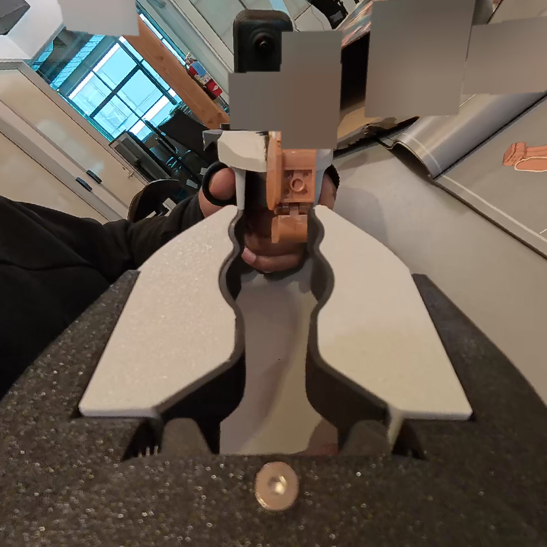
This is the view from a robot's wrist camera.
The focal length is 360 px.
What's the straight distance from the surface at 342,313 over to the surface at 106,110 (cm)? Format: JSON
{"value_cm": 558.6}
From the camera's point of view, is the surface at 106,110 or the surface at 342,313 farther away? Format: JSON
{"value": "surface at 106,110"}
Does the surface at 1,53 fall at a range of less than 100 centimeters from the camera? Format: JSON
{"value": false}
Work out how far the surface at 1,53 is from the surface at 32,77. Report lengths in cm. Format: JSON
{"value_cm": 33.6}
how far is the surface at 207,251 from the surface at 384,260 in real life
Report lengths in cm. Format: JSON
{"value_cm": 4.9}
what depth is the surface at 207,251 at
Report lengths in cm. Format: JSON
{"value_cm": 10.2}
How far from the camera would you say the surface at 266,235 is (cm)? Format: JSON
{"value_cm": 26.7}
